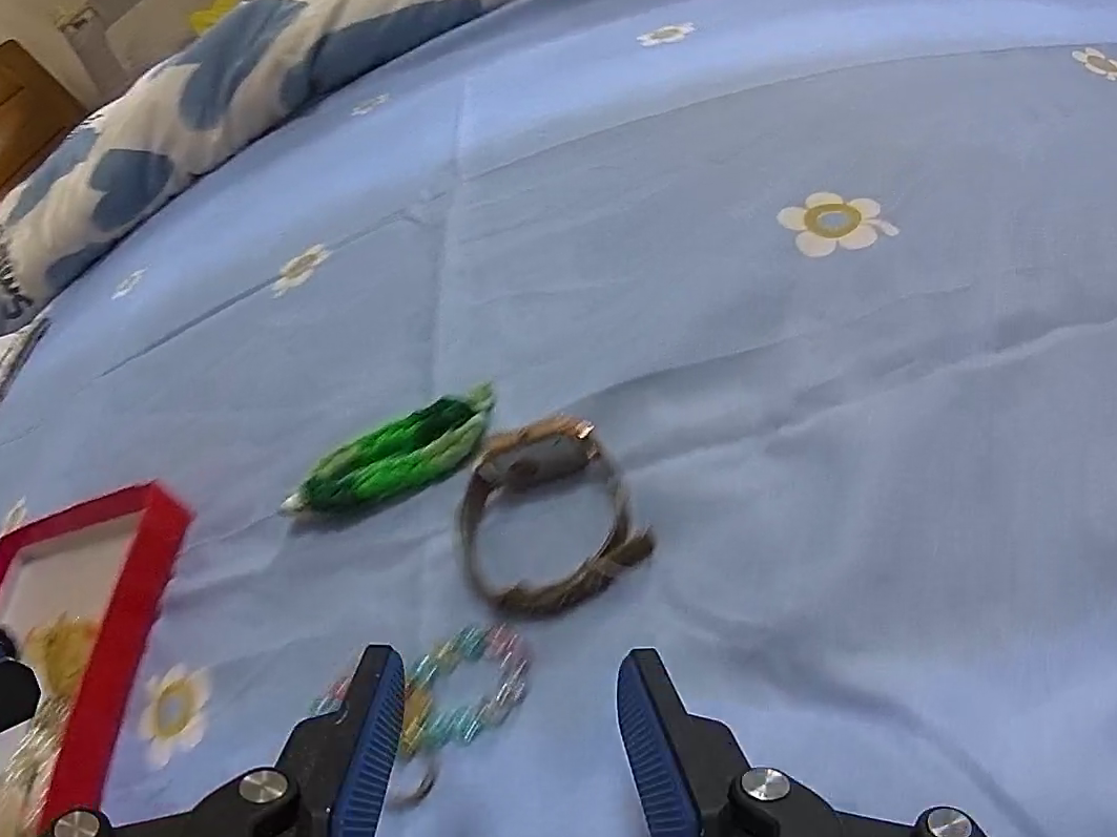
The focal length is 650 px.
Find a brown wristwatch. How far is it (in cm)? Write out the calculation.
Location: (549, 452)
Opposite edges: (464, 557), (620, 475)
Apparent span = √((620 − 464)² + (557 − 475)²) = 176 px
True span ≈ 5.8 cm
Distance from the camera = focal length × true span / apparent span = 650 × 5.8 / 176 = 21.4 cm
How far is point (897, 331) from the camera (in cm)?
18.8
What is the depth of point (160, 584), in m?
0.277
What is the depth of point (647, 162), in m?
0.305
